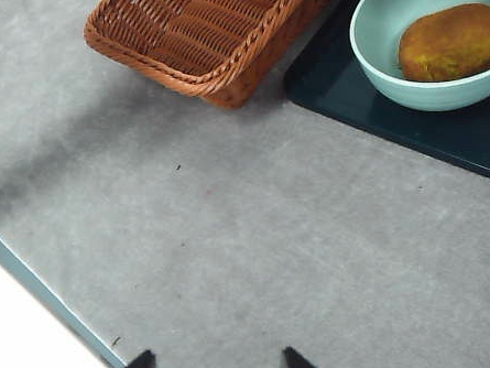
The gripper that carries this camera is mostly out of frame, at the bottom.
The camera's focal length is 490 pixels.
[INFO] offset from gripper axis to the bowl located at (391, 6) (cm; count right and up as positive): +12.8, +10.4
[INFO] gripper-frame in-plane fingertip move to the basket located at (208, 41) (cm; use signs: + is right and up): -0.7, +8.3
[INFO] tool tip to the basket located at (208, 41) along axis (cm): 40.6
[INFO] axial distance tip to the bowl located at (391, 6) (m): 0.301
